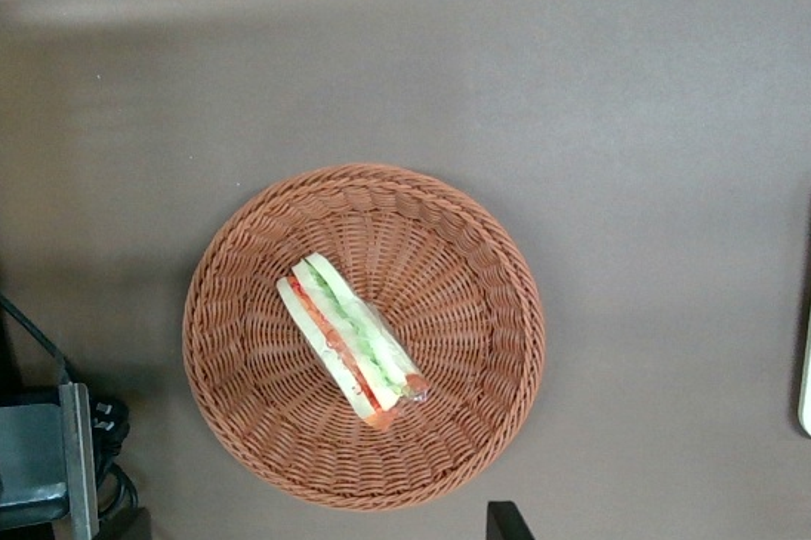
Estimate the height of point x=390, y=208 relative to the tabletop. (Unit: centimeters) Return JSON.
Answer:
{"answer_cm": 2.0}
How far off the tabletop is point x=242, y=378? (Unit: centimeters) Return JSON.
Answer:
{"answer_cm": 1.8}
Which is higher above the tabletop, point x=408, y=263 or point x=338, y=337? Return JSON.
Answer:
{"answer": "point x=338, y=337"}
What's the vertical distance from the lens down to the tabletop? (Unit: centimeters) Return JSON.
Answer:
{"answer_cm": 50.0}
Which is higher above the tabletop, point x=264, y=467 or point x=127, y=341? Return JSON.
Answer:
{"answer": "point x=264, y=467"}
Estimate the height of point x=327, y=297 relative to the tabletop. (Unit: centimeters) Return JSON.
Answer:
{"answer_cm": 6.2}
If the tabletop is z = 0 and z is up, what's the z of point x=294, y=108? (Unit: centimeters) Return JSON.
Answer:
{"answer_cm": 0.0}
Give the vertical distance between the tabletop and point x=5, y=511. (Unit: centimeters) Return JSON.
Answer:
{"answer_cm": 7.9}
